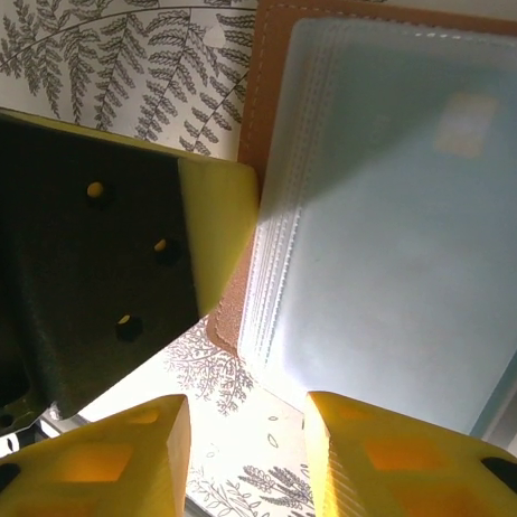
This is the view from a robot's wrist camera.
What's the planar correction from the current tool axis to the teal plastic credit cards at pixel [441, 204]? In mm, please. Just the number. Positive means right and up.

(38, 44)

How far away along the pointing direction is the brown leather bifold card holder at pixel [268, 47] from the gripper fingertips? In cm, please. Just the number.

4.9

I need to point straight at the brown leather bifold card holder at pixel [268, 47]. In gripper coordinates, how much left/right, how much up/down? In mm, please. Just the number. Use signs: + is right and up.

(5, 71)

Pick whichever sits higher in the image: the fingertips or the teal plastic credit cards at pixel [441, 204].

the teal plastic credit cards at pixel [441, 204]

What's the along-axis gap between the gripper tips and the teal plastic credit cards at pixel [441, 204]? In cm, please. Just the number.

1.1

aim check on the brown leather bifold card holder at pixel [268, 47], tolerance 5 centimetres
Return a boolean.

false

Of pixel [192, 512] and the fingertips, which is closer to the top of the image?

the fingertips

